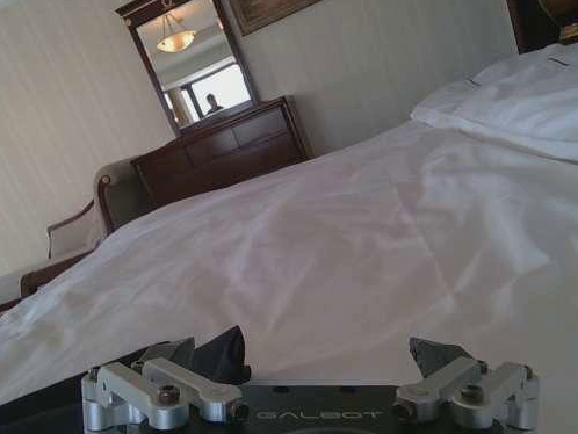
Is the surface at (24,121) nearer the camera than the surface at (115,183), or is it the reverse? surface at (115,183)
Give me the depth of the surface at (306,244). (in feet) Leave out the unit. 2.0
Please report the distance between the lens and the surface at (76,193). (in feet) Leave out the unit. 12.4
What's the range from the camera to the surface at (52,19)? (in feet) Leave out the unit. 11.2
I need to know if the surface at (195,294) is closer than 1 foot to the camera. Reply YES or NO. NO
